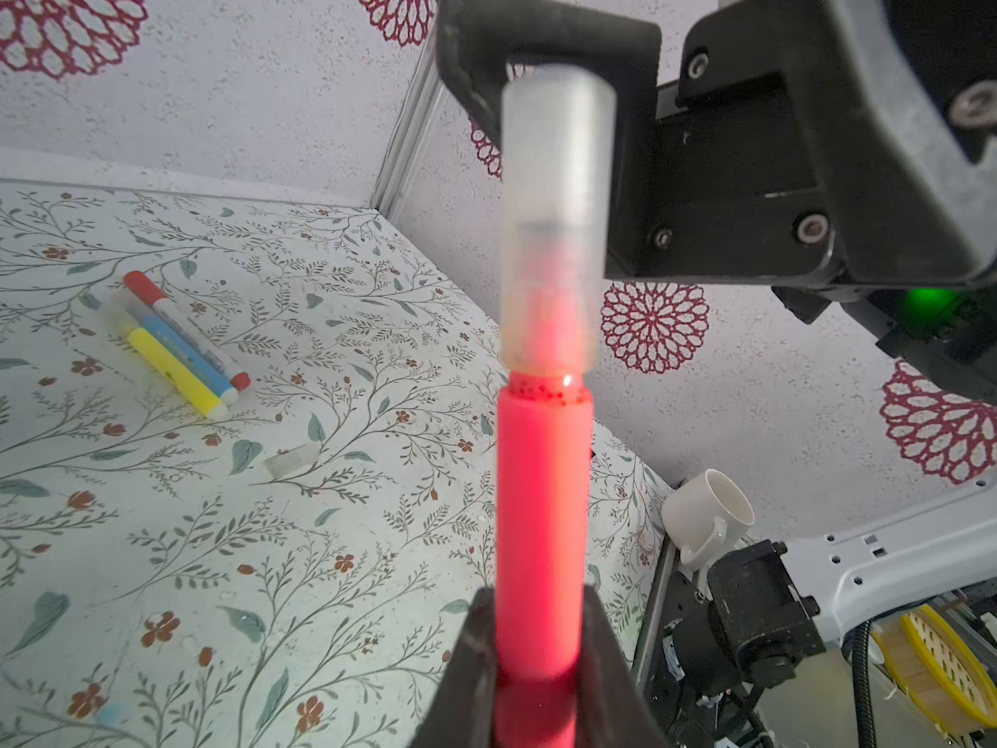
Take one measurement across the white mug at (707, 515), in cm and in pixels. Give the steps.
Real span ≈ 11.5 cm
Edges: (672, 542), (741, 491)
Apparent span = √((741 − 672)² + (542 − 491)²) = 86 px
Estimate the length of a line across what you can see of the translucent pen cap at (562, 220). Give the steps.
Real span ≈ 1.5 cm
Edges: (503, 220), (607, 220)
Apparent span = 607 − 503 = 104 px
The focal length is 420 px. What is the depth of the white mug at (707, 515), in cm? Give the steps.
Depth = focal length × real span / apparent span = 420 × 11.5 / 86 = 56.2 cm
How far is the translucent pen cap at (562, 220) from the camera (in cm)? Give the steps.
Depth = focal length × real span / apparent span = 420 × 1.5 / 104 = 6.1 cm
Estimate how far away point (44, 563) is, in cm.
23.2
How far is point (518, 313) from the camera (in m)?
0.060
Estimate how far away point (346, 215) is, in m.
0.699
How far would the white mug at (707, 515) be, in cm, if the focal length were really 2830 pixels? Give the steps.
Depth = focal length × real span / apparent span = 2830 × 11.5 / 86 = 378.4 cm
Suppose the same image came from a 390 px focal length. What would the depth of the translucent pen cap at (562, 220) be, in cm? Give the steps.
Depth = focal length × real span / apparent span = 390 × 1.5 / 104 = 5.6 cm
